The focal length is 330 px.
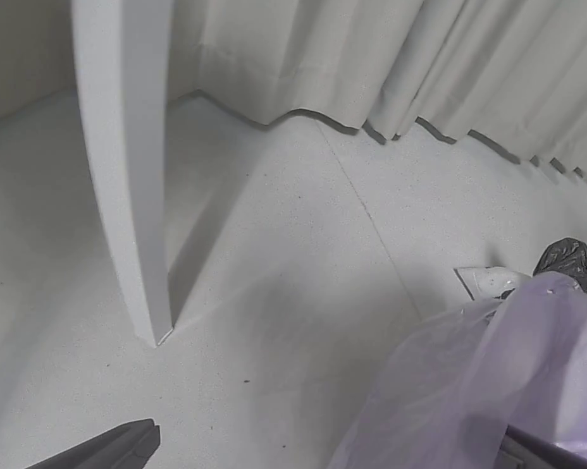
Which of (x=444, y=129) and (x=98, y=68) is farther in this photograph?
(x=444, y=129)

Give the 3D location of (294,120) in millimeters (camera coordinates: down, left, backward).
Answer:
(-203, -2, -566)

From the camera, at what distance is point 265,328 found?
314 mm

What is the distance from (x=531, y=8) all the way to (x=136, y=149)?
720 millimetres

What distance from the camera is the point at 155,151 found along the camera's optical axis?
14.4 centimetres

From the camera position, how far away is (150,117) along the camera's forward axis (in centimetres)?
12.9

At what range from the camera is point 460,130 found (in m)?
0.683

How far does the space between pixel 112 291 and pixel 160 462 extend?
166 mm

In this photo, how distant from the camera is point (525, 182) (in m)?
0.751

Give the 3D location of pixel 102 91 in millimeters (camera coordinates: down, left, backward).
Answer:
(-54, 70, -106)

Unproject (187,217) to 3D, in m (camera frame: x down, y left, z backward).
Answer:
(-0.020, 0.122, -0.368)

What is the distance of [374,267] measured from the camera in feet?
1.333

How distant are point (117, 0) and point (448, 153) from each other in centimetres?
72.3

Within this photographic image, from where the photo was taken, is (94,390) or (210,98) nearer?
(94,390)

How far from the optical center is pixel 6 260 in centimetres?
27.5

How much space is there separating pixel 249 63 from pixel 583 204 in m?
1.099

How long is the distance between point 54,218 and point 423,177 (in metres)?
0.579

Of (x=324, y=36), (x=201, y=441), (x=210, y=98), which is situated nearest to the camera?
(x=201, y=441)

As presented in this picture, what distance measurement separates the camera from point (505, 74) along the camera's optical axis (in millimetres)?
579

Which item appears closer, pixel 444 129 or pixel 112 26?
pixel 112 26

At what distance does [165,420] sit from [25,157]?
39.0cm

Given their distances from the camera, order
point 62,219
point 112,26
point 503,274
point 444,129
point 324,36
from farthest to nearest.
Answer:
point 444,129 > point 324,36 > point 503,274 > point 62,219 > point 112,26

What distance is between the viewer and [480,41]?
0.534 meters
